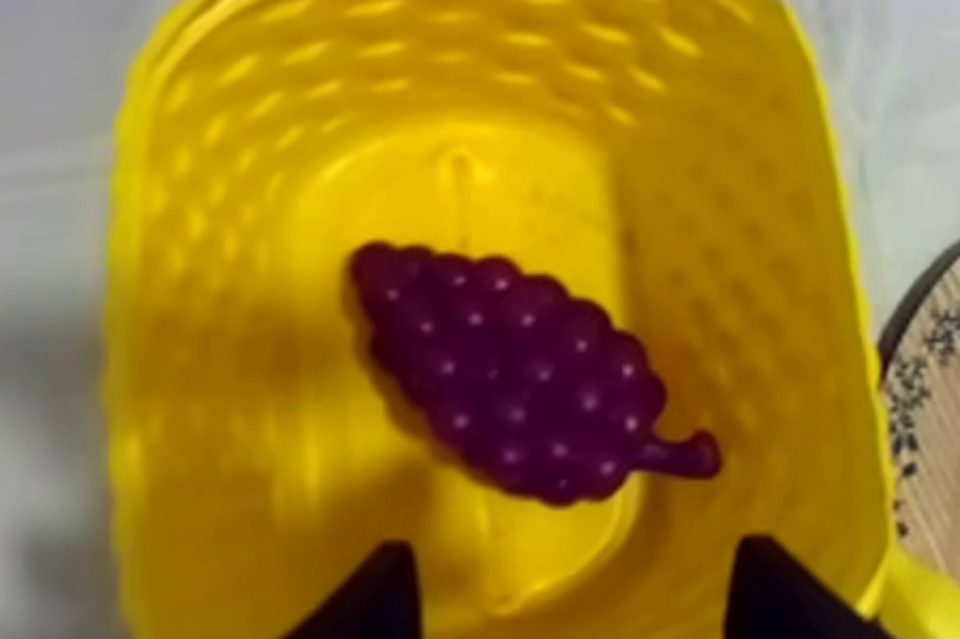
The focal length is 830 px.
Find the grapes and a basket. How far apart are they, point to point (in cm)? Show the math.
Grapes: pixel (520, 402), depth ≈ 25.1 cm
Basket: pixel (202, 253), depth ≈ 23.1 cm
Gap in the image plane ≈ 10.6 cm
Depth gap = 25.1 - 23.1 = 2.0 cm
Straight-line distance = √(gap in the image plane² + depth gap²) = √(10.6² + 2.0²) = 10.8 cm
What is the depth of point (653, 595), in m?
0.28
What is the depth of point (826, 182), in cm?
21.1
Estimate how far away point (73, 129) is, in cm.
29.3
